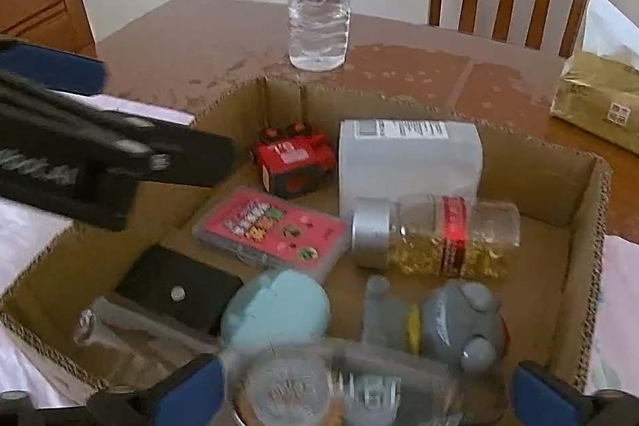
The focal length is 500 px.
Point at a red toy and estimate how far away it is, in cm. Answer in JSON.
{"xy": [295, 159], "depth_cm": 32.0}
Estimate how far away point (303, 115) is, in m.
0.352
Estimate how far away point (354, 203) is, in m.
0.300
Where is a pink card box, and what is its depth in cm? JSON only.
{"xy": [271, 239], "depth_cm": 29.1}
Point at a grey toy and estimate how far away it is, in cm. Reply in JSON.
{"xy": [457, 322], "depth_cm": 21.7}
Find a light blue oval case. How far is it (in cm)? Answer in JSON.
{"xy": [276, 308], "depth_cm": 24.2}
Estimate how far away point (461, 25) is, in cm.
110.8
